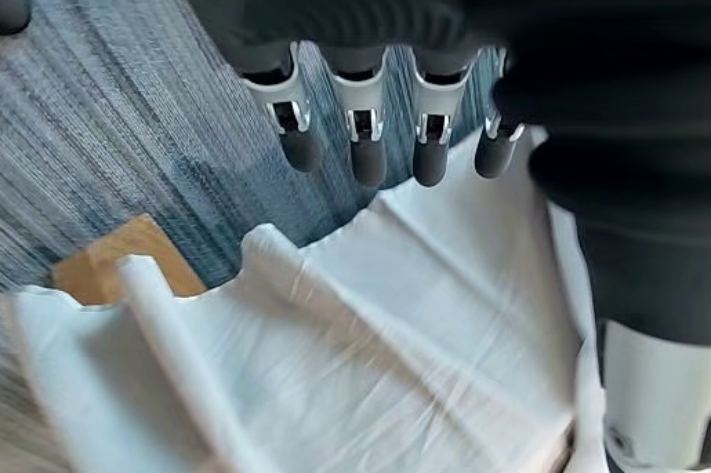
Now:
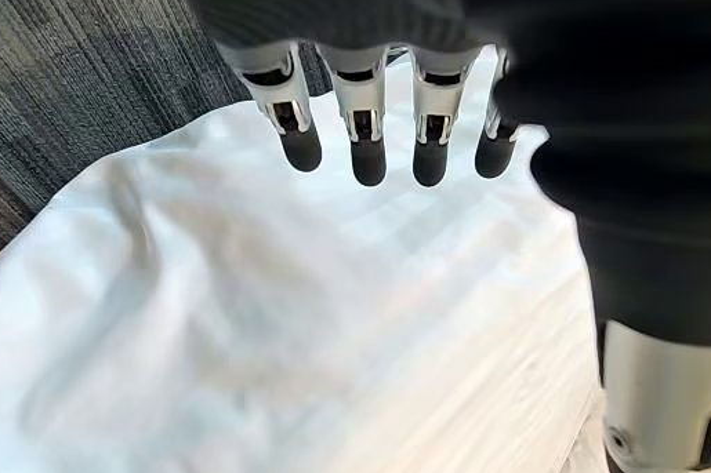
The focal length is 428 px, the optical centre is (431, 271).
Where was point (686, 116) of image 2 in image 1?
on the gripper
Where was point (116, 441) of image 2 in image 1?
[309, 448]
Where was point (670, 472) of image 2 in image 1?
on the gripper
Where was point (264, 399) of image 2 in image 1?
[427, 425]
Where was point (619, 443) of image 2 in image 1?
on the gripper
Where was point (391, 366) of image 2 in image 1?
[542, 408]
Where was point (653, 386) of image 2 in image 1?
on the gripper
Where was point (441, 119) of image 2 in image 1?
on the gripper
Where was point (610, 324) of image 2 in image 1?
on the gripper
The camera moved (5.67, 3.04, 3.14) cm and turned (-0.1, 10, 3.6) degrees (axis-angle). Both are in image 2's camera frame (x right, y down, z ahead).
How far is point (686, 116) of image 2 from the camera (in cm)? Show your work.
Match in image 1: it moves with the camera, so can't triangulate
Estimated depth ≈ 5.7 cm
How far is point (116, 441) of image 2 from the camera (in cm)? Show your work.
Match in image 1: (309, 448)
Lens distortion: small
Corrected for the turn = (309, 448) rotated by (0.1, -10, -3.6) degrees = (236, 469)
Disparity in x = 236 - 116 = 120 px
Pixels from centre = 236 - 431 = -195 px
Depth = (focal length × move right - pixels from centre × move ahead) / disparity = (428 × 5.67 - (-195) × 3.14) / 120 = (2426.76 - (-612.3)) / 120 = 3039.06 / 120 = 25.3 cm
